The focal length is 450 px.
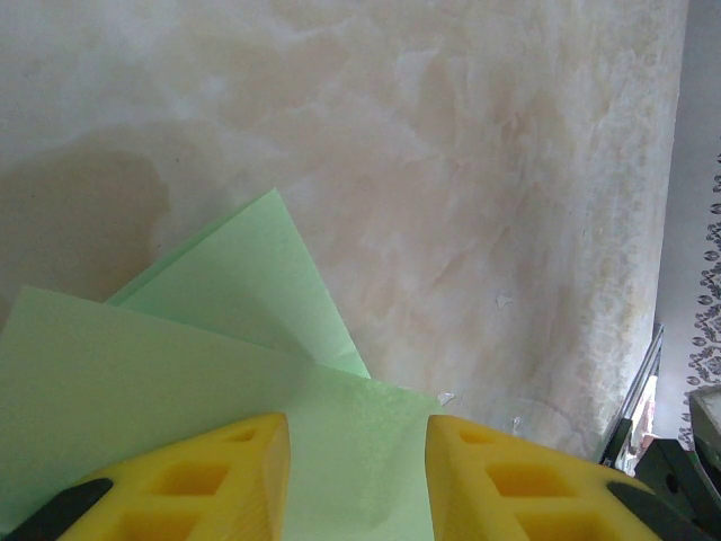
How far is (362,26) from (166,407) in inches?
3.61

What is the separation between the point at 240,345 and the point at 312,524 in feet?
0.153

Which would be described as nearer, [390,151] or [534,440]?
[390,151]

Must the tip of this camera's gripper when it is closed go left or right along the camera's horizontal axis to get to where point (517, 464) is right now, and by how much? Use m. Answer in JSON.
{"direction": "right", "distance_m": 0.025}

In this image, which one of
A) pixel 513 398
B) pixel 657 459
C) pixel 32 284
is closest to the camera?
pixel 32 284

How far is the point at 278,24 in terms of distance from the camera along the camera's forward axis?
86mm

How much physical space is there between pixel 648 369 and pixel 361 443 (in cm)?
58.1

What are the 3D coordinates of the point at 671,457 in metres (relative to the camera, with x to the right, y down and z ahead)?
(0.120, 0.069, 0.165)

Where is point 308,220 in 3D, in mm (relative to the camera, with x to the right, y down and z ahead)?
(-10, -12, 99)

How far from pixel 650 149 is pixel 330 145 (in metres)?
0.402

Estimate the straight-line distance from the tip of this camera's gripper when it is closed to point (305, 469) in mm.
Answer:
13

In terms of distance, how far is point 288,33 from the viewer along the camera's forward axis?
3.48 inches

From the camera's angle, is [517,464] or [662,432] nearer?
[517,464]

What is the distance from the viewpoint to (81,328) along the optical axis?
2.46 inches

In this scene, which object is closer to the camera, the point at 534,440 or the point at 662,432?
the point at 534,440

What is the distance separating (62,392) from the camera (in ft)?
0.202

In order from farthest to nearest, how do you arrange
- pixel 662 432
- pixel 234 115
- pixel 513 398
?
pixel 662 432 → pixel 513 398 → pixel 234 115

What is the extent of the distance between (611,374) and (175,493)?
406mm

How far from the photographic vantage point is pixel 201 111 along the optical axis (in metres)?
0.077

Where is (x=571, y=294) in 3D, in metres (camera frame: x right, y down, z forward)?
(0.129, 0.012, 0.261)

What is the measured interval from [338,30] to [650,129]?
1.274 ft

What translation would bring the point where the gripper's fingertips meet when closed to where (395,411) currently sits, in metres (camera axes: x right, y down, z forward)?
(0.010, 0.000, 0.018)

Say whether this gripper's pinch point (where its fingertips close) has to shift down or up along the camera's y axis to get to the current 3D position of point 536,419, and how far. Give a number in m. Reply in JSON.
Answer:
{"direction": "down", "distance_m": 0.046}

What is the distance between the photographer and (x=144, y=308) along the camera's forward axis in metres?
0.074

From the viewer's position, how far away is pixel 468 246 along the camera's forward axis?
15.6cm

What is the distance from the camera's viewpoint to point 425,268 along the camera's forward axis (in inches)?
5.41

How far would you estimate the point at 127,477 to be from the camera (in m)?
0.065
